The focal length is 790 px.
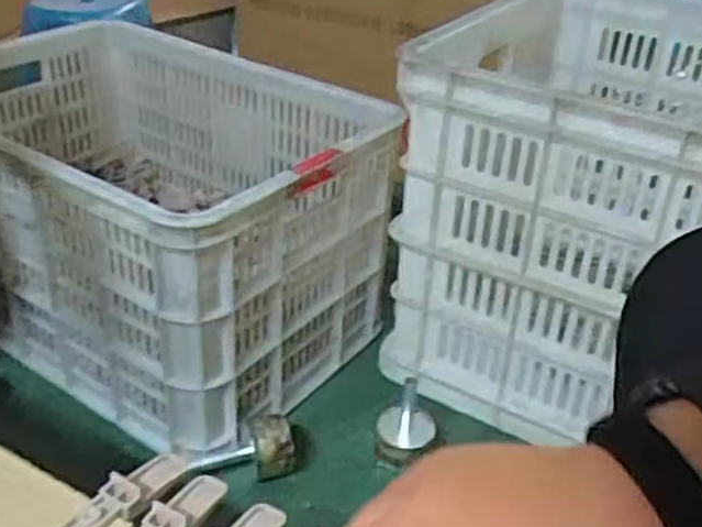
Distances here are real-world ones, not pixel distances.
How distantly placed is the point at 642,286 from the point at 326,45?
1098mm

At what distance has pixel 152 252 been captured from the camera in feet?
2.338

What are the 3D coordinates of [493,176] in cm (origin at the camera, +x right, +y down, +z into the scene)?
(14.2, -8.6, 78.2)

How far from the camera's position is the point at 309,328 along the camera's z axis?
899 mm

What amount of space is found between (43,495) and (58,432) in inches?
18.55

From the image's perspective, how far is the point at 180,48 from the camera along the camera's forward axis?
42.66 inches

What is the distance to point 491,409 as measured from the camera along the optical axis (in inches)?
35.57

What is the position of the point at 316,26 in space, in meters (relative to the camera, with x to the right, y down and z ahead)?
(-0.060, -0.420, 1.396)

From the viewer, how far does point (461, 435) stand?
927 millimetres

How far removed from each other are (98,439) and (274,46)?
2.862 feet

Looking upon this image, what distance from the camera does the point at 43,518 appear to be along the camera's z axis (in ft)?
1.357

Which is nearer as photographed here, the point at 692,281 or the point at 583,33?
the point at 692,281

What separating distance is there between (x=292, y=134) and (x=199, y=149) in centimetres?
19.3

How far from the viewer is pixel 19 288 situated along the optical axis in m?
0.903

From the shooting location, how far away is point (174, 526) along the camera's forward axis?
0.414 metres

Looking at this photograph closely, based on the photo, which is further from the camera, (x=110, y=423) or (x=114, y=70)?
(x=114, y=70)

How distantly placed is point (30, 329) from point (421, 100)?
527 mm

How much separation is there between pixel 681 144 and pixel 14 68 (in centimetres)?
84.5

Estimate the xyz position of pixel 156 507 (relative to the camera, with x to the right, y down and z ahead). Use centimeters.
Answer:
(-10.3, 12.9, 41.9)

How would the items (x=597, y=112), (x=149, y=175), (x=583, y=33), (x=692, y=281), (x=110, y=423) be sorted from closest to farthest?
(x=692, y=281) → (x=597, y=112) → (x=110, y=423) → (x=583, y=33) → (x=149, y=175)

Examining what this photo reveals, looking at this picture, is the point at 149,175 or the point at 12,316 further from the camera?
the point at 149,175

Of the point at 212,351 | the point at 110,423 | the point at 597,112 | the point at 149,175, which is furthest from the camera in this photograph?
the point at 149,175

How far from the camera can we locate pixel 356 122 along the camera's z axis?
930 millimetres
